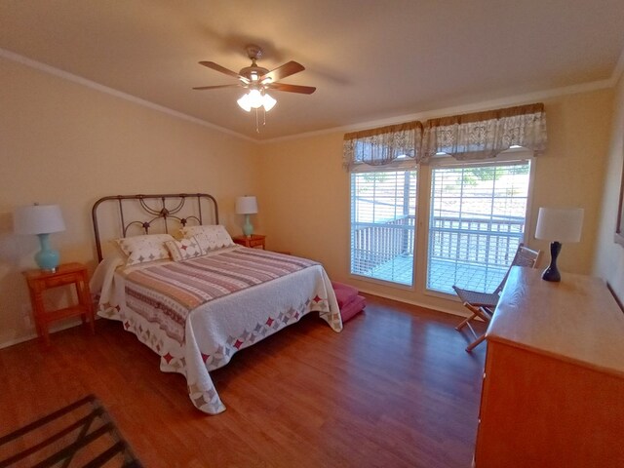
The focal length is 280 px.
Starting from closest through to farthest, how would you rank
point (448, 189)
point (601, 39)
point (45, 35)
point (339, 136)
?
point (601, 39)
point (45, 35)
point (448, 189)
point (339, 136)

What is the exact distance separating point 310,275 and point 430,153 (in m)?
1.79

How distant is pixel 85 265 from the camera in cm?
283

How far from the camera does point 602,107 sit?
2168 mm

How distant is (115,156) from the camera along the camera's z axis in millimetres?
3080

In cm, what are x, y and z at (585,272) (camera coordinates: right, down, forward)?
(232, 33, 234)

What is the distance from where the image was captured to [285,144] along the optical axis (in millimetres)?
4254

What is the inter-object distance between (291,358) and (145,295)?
4.25ft

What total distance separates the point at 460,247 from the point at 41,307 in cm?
404

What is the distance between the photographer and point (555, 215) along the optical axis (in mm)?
1641

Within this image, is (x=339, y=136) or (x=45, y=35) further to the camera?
(x=339, y=136)

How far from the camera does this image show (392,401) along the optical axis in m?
1.82

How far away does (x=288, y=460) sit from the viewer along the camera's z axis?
143 centimetres

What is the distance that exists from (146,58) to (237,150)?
2.00 meters

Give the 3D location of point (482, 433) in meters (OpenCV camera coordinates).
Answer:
(0.67, 0.79, 1.09)

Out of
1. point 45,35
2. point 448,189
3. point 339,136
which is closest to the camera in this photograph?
point 45,35

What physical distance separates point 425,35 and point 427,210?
1.77m

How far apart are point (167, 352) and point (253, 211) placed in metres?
2.46

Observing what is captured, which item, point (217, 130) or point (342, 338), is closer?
point (342, 338)

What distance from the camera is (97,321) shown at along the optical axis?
2.95m

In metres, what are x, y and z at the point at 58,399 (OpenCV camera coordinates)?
(-1.72, 1.12, 1.87)

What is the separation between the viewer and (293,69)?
180 centimetres

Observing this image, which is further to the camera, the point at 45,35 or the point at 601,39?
the point at 45,35
